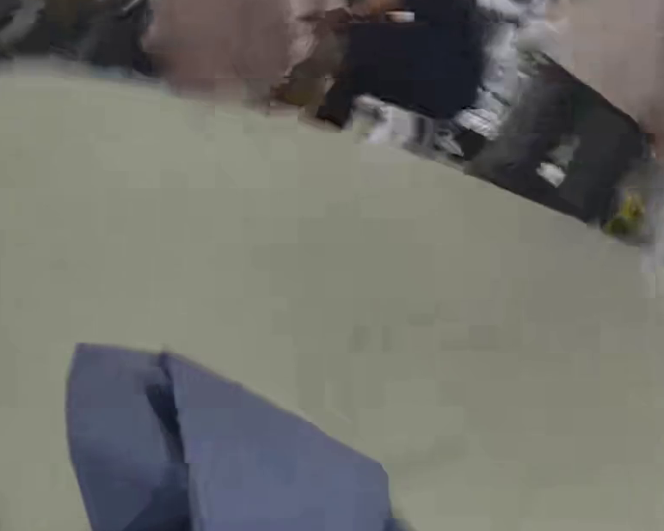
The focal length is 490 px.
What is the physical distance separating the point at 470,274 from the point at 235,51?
0.932 metres

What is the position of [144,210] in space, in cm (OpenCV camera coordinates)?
(-17.7, -5.7, 44.5)

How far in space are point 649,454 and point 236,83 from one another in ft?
3.954

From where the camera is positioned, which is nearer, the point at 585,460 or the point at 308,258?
the point at 585,460

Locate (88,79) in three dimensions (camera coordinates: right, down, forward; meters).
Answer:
(-0.497, -0.406, 0.908)

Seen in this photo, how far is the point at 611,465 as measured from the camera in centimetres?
30.3

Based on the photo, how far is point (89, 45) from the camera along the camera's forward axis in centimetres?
129.8

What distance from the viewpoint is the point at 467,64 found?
1.775 meters

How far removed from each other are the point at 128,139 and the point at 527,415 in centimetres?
57.9

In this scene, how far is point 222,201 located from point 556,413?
379mm

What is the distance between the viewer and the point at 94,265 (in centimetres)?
34.4

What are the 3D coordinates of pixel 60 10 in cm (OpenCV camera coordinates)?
(-80.9, -81.9, 124.7)

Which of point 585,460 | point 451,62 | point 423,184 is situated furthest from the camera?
point 451,62

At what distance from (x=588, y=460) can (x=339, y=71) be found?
1.861 m

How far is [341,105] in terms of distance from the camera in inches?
82.46

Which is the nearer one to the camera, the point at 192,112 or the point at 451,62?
the point at 192,112

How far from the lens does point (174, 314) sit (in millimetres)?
320

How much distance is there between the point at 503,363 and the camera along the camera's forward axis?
15.07 inches

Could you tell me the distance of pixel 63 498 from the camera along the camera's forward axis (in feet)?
0.584

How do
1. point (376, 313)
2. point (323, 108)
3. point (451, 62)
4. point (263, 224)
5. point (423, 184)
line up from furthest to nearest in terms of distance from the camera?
point (323, 108) → point (451, 62) → point (423, 184) → point (263, 224) → point (376, 313)

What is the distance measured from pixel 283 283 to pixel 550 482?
0.819ft

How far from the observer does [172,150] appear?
616mm

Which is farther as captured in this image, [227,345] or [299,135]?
[299,135]
